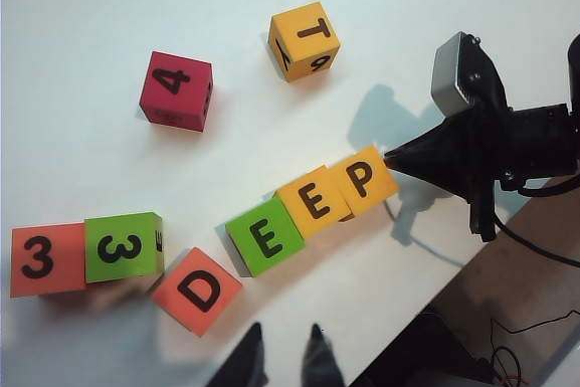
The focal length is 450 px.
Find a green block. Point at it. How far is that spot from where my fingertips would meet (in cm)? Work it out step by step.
Where the fingertips would meet: pixel (285, 342), depth ≈ 9.5 cm
Green block: pixel (124, 243), depth ≈ 35.9 cm
Forward = object depth − fingertip depth = 35.9 − 9.5 = 26.4 cm
Right of the fingertips ≈ -15.2 cm
Down from the fingertips ≈ 2.8 cm
Straight-line distance = √(forward² + right² + down²) = √(26.4² + (-15.2)² + 2.8²) = 30.6 cm
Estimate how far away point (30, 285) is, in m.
0.339
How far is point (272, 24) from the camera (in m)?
0.437
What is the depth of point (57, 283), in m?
0.343
